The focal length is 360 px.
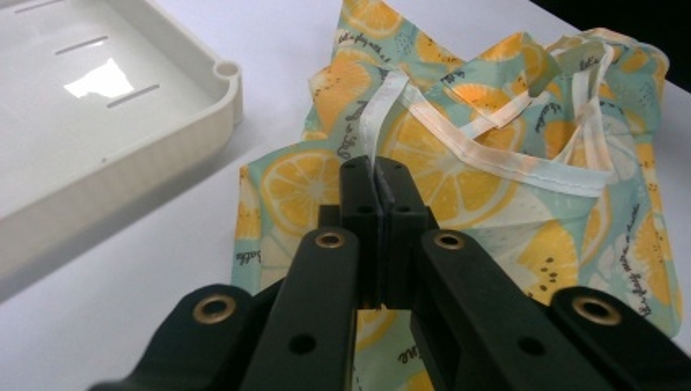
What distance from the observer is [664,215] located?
0.266 m

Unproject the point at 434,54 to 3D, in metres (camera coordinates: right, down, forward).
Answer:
(0.066, -0.104, 0.261)

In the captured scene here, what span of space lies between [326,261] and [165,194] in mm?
163

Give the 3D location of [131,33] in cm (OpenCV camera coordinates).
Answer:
(-16.0, -12.1, 26.1)

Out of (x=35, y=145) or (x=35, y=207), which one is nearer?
(x=35, y=207)

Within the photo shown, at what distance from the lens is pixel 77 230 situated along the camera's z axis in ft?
0.575

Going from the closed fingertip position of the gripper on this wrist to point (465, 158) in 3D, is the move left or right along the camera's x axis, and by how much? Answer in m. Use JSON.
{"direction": "right", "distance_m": 0.044}

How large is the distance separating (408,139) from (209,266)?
0.393 feet

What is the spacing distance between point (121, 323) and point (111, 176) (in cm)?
6.9

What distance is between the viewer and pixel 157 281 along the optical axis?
6.89 inches

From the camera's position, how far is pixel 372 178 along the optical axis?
0.110m

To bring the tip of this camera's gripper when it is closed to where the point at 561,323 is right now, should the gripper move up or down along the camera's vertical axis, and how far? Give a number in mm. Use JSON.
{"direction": "down", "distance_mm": 19}

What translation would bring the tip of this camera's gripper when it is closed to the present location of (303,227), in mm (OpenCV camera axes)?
(-27, 11, 38)

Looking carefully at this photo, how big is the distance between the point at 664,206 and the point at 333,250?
1.038ft

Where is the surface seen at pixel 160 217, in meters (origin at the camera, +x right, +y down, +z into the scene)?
(-0.101, 0.012, 0.193)

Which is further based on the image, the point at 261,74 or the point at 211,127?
the point at 261,74

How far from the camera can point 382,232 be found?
88mm

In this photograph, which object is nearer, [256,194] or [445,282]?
[445,282]

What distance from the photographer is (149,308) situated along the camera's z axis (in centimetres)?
16.8

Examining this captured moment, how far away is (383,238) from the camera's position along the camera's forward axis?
89 millimetres

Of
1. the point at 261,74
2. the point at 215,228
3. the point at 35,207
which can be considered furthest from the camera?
the point at 261,74

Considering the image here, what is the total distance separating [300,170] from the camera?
16.3 centimetres

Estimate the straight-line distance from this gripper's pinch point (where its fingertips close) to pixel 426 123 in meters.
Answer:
0.071

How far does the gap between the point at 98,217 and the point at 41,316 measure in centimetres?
5.0

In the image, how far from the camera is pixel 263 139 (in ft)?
0.766

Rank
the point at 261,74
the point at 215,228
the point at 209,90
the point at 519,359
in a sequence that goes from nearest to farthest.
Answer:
the point at 519,359 < the point at 215,228 < the point at 209,90 < the point at 261,74

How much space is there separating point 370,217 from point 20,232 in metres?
0.161
